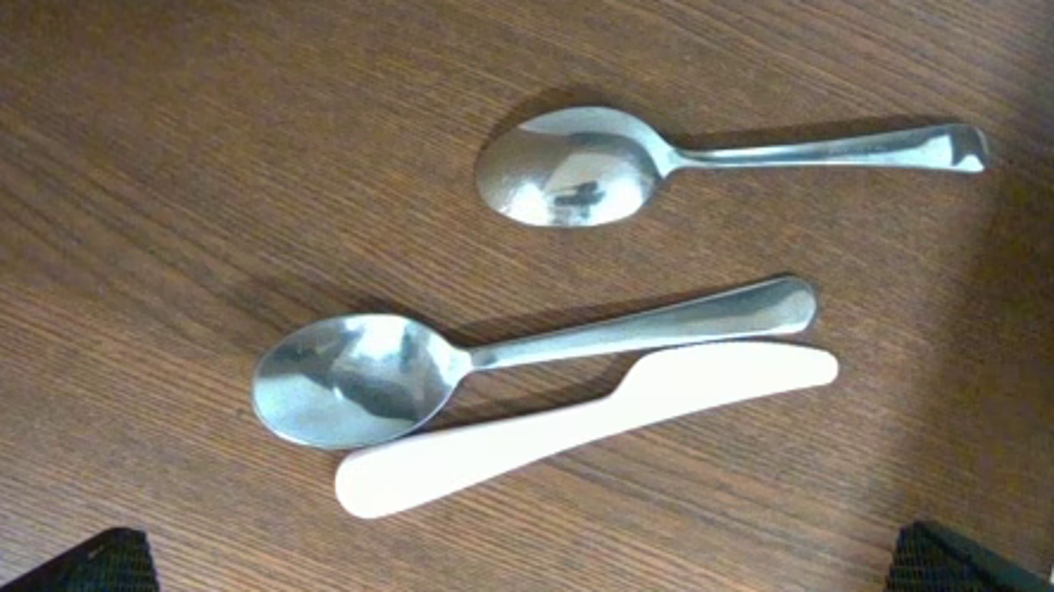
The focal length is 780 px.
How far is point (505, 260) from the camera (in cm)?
26.9
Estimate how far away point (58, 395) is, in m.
0.250
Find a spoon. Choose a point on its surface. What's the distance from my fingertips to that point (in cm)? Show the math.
Where the fingertips would meet: at (522, 568), depth ≈ 9.5 cm
Spoon: at (360, 376), depth ≈ 24.1 cm
Ahead = object depth − fingertip depth = 24.1 − 9.5 = 14.6 cm
Right of the fingertips ≈ -5.2 cm
Down from the fingertips ≈ -0.8 cm
Distance = √(ahead² + right² + down²) = √(14.6² + (-5.2)² + (-0.8)²) = 15.5 cm
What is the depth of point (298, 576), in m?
0.250
